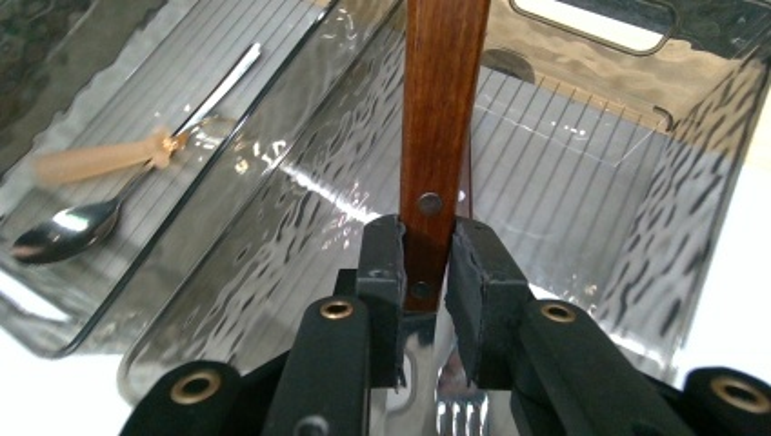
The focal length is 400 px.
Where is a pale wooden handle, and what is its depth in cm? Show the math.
Pixel: (71, 166)
Endpoints: (36, 174), (164, 147)
Span in pixels = √((164 − 36)² + (174 − 147)²) = 131 px
True span ≈ 8.1 cm
Depth = focal length × true span / span in pixels = 400 × 8.1 / 131 = 24.7 cm
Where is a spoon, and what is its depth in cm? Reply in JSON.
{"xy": [80, 224], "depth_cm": 21.7}
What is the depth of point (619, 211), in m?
0.212
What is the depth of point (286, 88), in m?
0.171
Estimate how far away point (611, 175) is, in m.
0.220
